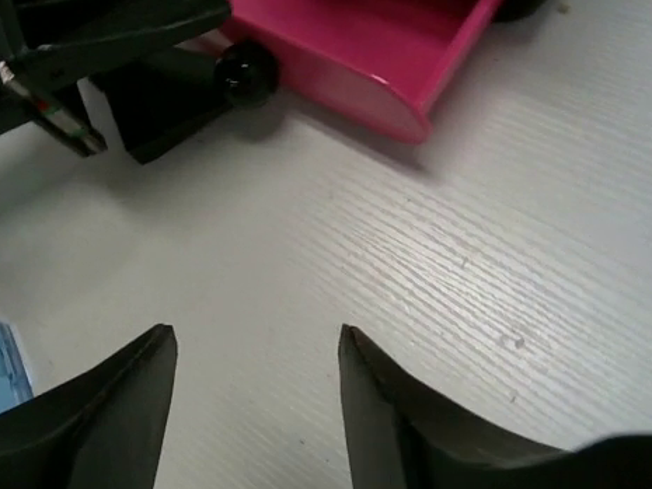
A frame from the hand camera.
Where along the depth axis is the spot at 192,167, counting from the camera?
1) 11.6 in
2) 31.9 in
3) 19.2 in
1) 11.6 in
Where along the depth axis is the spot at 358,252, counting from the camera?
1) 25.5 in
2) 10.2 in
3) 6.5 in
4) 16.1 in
2) 10.2 in
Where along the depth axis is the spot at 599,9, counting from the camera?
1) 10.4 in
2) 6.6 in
1) 10.4 in
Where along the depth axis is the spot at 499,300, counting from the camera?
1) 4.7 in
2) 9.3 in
2) 9.3 in
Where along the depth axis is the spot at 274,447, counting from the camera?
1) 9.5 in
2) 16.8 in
1) 9.5 in
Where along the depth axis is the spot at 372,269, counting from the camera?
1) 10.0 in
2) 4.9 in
1) 10.0 in
